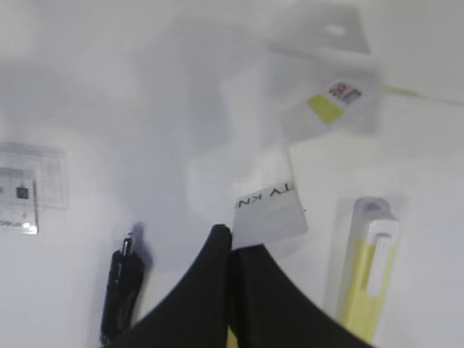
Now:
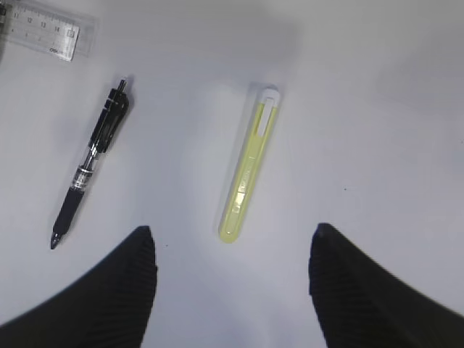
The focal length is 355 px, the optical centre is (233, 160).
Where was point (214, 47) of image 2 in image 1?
[265, 157]
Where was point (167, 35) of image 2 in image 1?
[180, 154]
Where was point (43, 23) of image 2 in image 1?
out of view
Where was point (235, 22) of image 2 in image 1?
[294, 108]
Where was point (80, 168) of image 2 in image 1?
out of view
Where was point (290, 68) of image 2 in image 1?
[409, 167]
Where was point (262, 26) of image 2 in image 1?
[347, 105]
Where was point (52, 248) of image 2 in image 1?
out of view
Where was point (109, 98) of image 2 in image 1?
[111, 271]
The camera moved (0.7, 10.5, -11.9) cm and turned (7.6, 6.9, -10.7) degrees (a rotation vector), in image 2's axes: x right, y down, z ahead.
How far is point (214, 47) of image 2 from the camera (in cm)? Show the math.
Same point in image 1: (265, 157)
Lens distortion: small
Without the rotation = (265, 157) rotated by (-7.6, -6.9, 10.7) degrees = (218, 206)
Shift in y = 206 − 47 = 159 px
Pixels from centre = 206 − 160 = 46 px
Depth = (focal length × move down − pixels from centre × move ahead) ÷ shift = (355 × 10.5 − 46 × (-11.9)) ÷ 159 = (3727.5 − (-547.4)) ÷ 159 = 4274.9 ÷ 159 = 26.9 cm
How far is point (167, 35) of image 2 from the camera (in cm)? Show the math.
Same point in image 1: (180, 154)
Lens distortion: small
Without the rotation = (180, 154) rotated by (-7.6, -6.9, 10.7) degrees = (133, 187)
Shift in y = 187 − 35 = 152 px
Pixels from centre = 187 − 160 = 27 px
Depth = (focal length × move down − pixels from centre × move ahead) ÷ shift = (355 × 10.5 − 27 × (-11.9)) ÷ 152 = (3727.5 − (-321.3)) ÷ 152 = 4048.8 ÷ 152 = 26.6 cm
